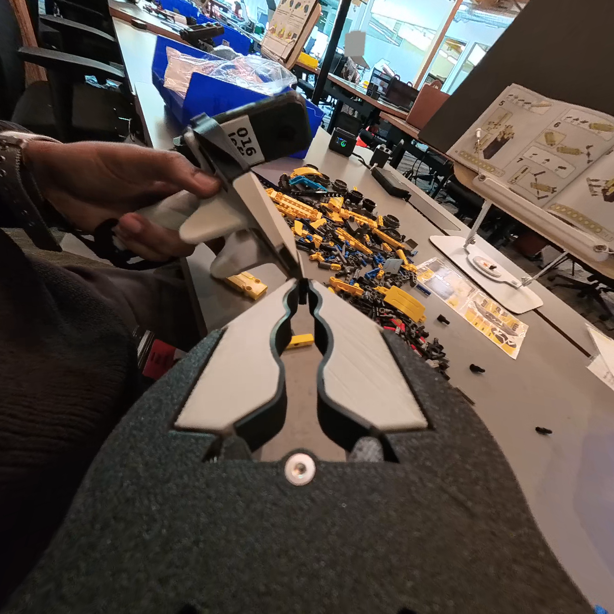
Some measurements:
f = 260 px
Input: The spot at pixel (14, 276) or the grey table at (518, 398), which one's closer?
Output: That's the spot at pixel (14, 276).
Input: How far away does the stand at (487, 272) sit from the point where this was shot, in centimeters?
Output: 51.8 centimeters, roughly.
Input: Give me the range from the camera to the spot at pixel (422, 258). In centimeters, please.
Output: I'd say 47.8 centimeters.
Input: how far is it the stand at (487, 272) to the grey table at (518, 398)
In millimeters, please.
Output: I get 302 millimeters.
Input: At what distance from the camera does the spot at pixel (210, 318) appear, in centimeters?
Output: It's about 23.1 centimeters away.
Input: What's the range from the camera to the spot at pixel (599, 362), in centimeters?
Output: The spot at pixel (599, 362) sits about 44.2 centimeters away.
